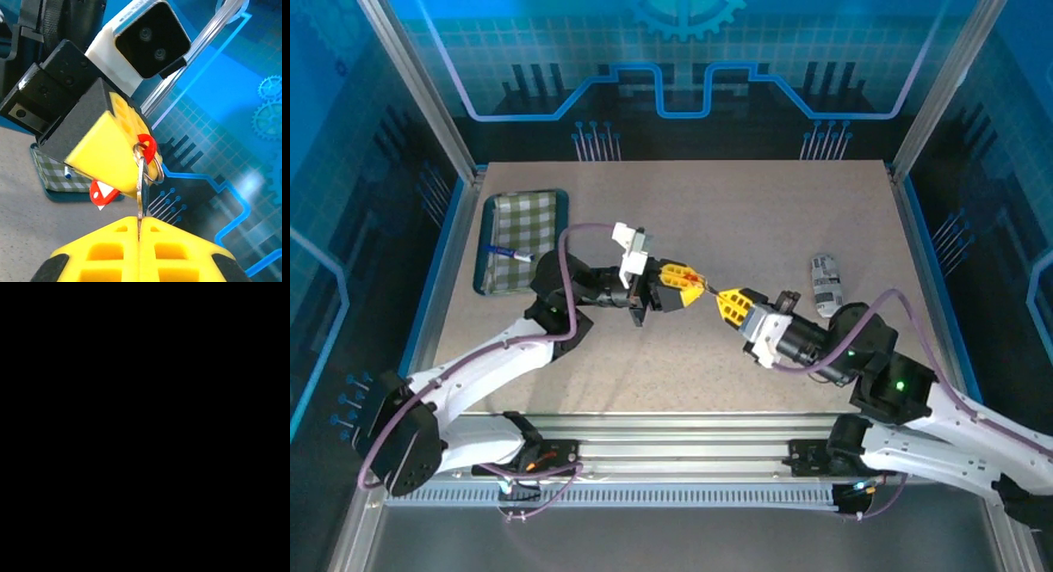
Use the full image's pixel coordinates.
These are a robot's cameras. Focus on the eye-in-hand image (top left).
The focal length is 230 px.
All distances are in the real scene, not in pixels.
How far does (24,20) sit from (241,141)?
26.60 inches

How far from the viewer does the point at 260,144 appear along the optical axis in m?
0.687

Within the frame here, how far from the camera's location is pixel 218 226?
69.4 cm

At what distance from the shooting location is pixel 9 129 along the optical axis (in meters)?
0.680

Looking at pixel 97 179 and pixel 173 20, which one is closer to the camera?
pixel 97 179

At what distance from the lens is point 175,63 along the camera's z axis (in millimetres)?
171

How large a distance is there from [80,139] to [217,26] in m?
0.909

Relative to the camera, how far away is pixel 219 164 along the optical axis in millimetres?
747

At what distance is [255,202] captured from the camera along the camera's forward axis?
65.3 centimetres

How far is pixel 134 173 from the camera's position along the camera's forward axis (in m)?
0.111

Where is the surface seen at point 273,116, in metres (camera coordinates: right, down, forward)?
(0.392, -0.073, 0.683)

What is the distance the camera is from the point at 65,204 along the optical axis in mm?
603

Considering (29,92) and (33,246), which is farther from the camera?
(33,246)

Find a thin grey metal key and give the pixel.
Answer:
(140, 187)

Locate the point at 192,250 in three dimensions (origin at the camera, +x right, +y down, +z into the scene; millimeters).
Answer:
(15, 31, 66)

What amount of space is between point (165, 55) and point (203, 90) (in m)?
0.736

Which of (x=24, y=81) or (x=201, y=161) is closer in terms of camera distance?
(x=24, y=81)

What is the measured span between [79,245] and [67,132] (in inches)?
2.96

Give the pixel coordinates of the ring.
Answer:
(159, 170)
